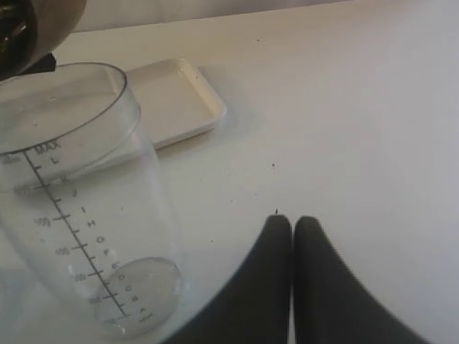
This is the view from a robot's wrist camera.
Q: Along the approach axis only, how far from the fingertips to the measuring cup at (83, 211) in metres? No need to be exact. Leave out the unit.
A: 0.09
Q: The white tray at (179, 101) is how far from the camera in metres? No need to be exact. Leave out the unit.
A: 0.52
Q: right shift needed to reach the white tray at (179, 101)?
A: No.
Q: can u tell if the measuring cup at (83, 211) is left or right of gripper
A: left
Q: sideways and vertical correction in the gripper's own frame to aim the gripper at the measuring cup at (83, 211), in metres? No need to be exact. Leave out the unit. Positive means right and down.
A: (-0.10, 0.03)
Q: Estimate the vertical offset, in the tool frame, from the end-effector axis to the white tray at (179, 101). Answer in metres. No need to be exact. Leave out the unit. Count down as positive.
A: 0.07
